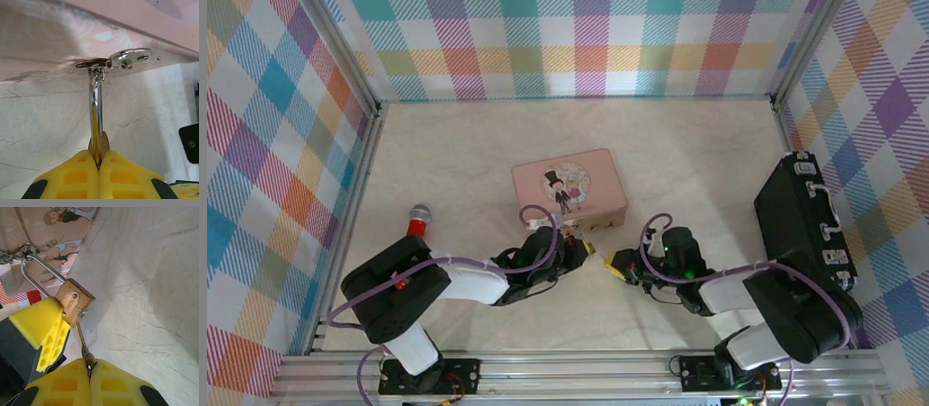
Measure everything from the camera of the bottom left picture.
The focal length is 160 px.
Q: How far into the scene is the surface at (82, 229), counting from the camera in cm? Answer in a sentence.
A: The camera is separated from the surface at (82, 229) by 14.1 cm.
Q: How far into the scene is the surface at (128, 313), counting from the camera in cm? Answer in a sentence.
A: The camera is separated from the surface at (128, 313) by 12.6 cm.
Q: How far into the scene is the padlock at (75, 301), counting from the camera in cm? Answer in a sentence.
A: The camera is separated from the padlock at (75, 301) by 11.9 cm.
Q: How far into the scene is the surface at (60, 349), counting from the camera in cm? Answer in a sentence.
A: The camera is separated from the surface at (60, 349) by 15.4 cm.
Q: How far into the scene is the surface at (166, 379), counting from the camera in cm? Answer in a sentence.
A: The camera is separated from the surface at (166, 379) by 10.8 cm.
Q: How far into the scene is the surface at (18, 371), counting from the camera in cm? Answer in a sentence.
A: The camera is separated from the surface at (18, 371) by 12.3 cm.
